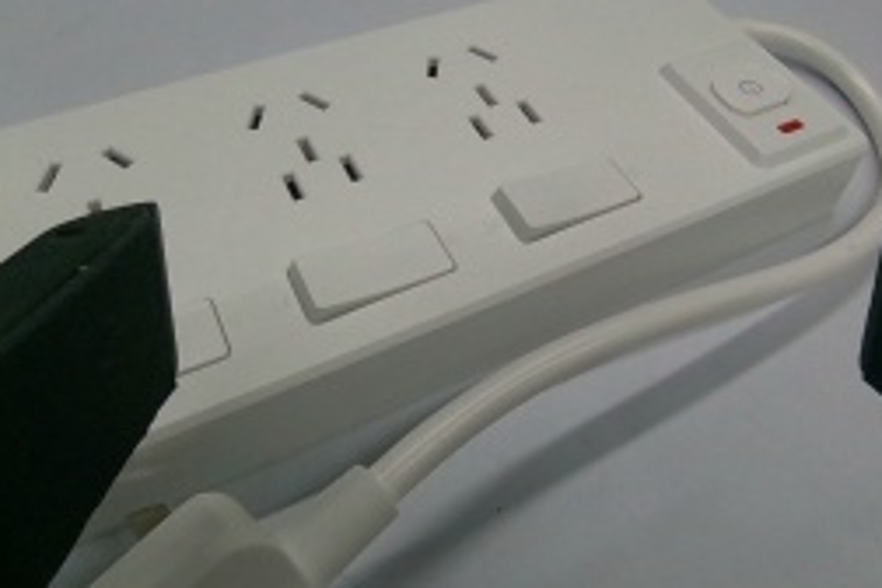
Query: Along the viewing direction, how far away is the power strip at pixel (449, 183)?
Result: Roughly 6 inches.
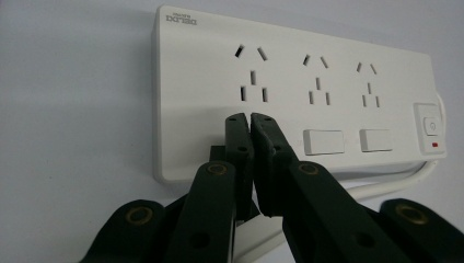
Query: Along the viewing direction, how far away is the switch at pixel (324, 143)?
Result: Roughly 5 inches.
